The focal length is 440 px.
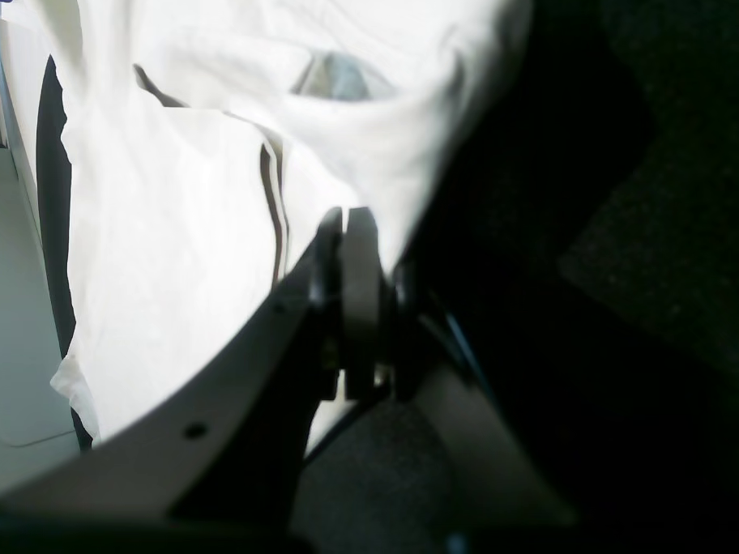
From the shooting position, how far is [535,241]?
9.7 cm

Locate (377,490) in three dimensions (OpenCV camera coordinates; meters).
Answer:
(0.003, 0.072, 0.150)

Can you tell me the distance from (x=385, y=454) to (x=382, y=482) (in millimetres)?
11

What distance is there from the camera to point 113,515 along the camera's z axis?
4.5 centimetres

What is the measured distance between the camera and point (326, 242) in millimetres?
101

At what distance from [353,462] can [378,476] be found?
13 mm

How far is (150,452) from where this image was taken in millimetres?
54

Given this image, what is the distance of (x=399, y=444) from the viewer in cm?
13.9

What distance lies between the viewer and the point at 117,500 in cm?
4.7

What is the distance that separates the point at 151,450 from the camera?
0.054 m

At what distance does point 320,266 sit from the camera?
0.094 m

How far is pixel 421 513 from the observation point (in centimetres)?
13.6

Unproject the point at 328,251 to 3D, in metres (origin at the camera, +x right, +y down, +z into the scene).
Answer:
(-0.009, -0.006, 0.099)

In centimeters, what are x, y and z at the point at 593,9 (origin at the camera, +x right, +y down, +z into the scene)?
(4.3, -5.2, 8.4)
